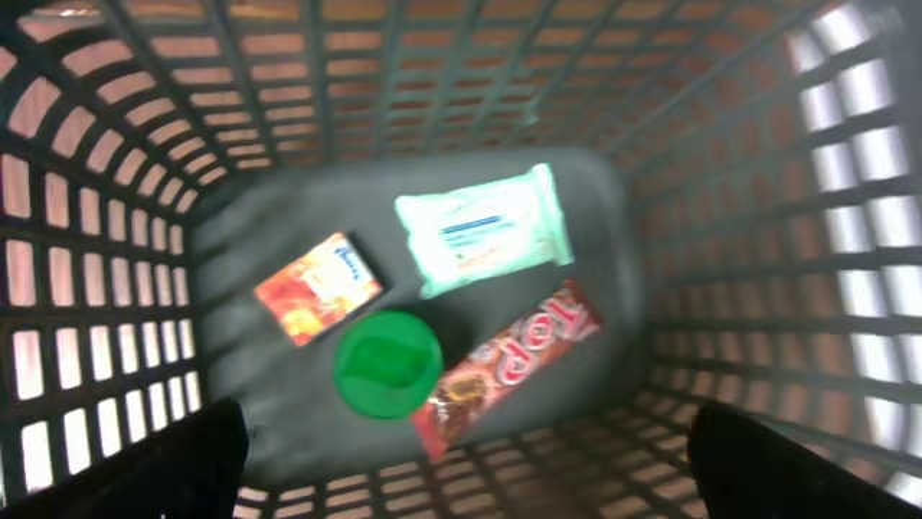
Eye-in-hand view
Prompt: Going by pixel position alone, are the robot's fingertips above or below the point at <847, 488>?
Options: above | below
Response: above

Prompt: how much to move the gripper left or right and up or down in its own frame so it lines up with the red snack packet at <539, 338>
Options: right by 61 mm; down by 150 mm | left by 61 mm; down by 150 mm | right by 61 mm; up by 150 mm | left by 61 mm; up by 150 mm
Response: right by 61 mm; down by 150 mm

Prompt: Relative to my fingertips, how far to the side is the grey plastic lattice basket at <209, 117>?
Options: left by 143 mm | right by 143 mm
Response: left by 143 mm

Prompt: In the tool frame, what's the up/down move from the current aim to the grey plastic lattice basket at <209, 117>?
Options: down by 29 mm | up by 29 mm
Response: up by 29 mm

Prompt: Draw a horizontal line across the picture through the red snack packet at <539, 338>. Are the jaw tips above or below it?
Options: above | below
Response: below

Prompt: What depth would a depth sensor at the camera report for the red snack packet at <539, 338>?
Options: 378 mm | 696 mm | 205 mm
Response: 378 mm

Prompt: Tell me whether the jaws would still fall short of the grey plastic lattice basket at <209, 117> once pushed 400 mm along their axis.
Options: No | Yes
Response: No

